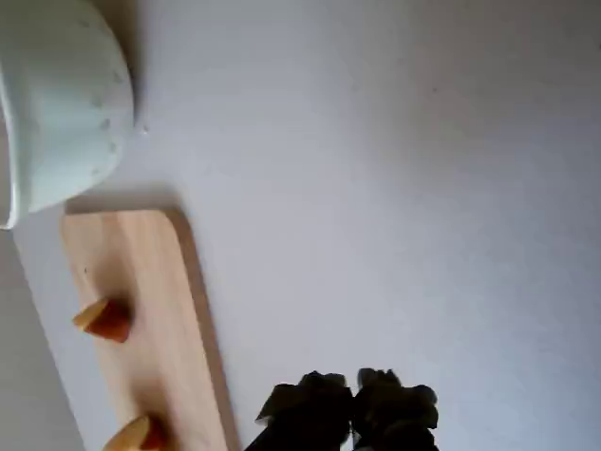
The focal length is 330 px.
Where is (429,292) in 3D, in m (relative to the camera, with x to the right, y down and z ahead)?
(0.040, 0.021, 0.104)

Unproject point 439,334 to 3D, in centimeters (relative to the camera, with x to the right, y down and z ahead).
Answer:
(4.4, 3.5, 10.6)

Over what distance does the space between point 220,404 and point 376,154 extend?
15.7 centimetres

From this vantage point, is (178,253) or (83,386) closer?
(178,253)

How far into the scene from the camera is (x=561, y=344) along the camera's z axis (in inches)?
3.48

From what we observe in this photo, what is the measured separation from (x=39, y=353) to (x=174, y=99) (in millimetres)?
412

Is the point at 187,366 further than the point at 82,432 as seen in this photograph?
No

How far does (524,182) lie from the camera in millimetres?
85

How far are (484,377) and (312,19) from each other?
119mm

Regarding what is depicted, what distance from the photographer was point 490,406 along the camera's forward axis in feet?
0.338

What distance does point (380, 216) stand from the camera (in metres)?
0.106

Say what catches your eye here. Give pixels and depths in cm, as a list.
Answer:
- board [141,283]: 18.4 cm

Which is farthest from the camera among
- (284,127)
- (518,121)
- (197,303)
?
(197,303)

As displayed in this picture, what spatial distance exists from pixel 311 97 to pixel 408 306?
0.074 m

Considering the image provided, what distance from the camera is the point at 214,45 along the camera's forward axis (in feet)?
0.412

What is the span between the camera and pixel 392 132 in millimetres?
98

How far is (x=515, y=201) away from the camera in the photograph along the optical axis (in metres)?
0.087

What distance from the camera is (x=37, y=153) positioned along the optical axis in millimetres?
114
